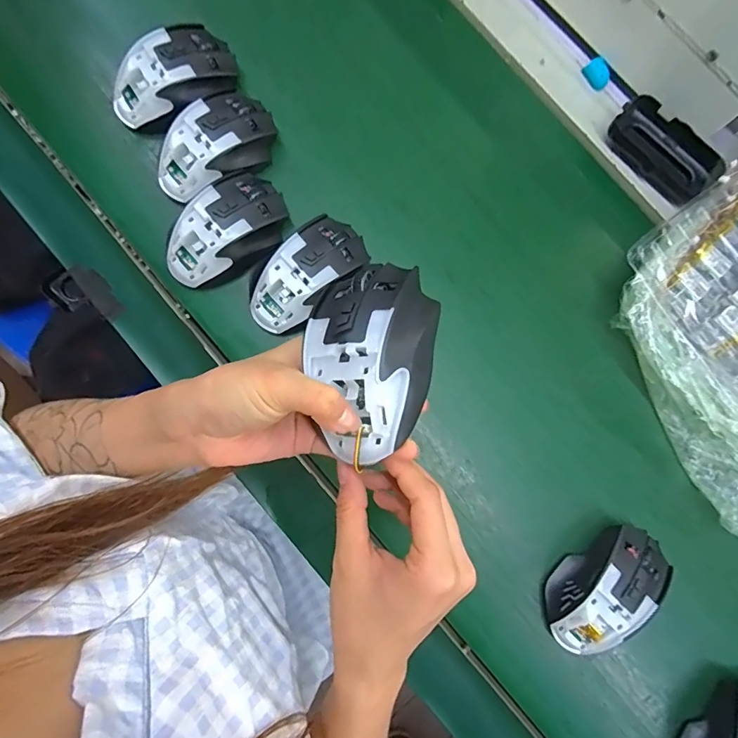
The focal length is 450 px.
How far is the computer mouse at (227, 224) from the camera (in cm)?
39.9
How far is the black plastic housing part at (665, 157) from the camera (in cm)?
42.1
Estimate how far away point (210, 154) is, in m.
0.38
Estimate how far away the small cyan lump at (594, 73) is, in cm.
43.6
